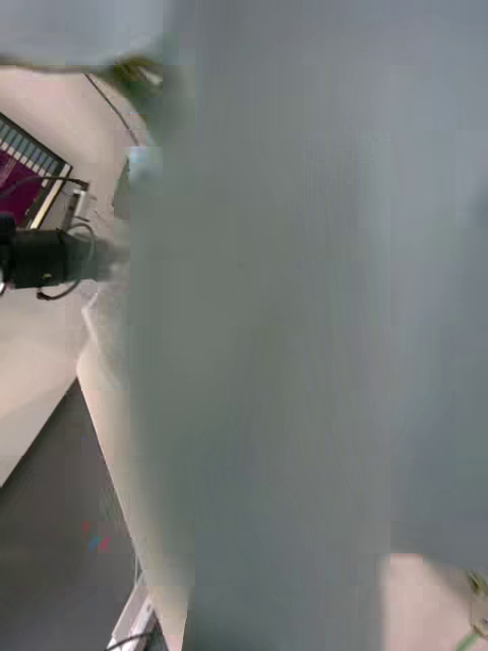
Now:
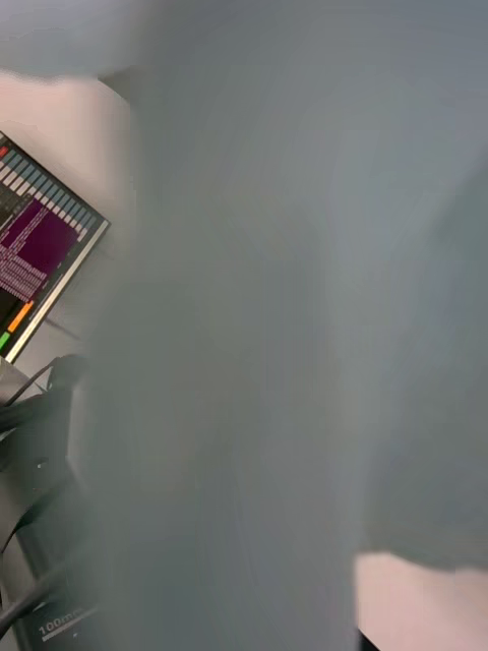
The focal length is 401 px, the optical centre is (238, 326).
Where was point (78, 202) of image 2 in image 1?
[39, 147]
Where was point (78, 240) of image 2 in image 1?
[43, 185]
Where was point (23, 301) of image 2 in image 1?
out of view
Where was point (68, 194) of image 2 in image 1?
[28, 139]
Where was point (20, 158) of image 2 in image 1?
out of view
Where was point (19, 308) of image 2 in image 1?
out of view
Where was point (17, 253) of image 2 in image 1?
out of view
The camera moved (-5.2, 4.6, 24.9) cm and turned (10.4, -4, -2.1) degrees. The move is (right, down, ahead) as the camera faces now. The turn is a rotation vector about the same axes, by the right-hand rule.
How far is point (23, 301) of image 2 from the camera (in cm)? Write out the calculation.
Same point in image 1: out of view, so can't triangulate
Estimated depth ≈ 175.9 cm
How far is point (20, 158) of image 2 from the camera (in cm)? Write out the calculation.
Same point in image 1: out of view, so can't triangulate
Estimated depth ≈ 171.3 cm
